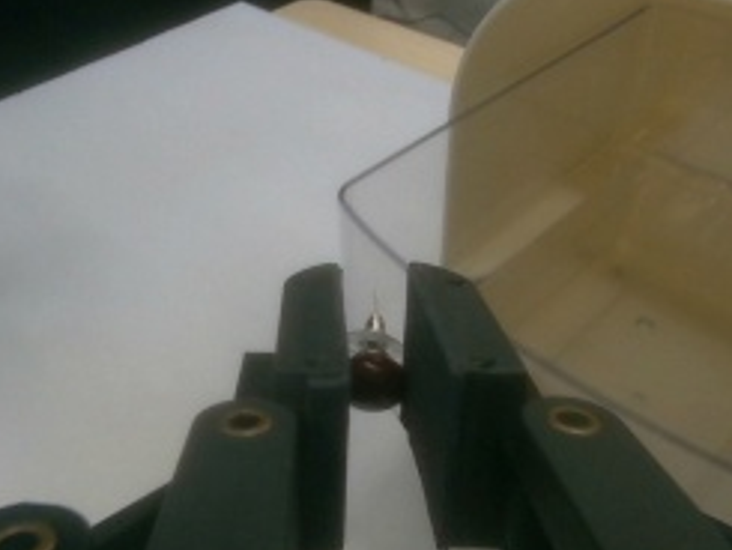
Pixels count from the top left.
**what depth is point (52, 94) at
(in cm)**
52.3 cm

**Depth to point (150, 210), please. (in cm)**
41.5 cm

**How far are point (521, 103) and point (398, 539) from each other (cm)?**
17.6 cm

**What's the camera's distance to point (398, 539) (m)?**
0.266 m

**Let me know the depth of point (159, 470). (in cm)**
28.4 cm

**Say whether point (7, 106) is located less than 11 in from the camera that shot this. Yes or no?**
no

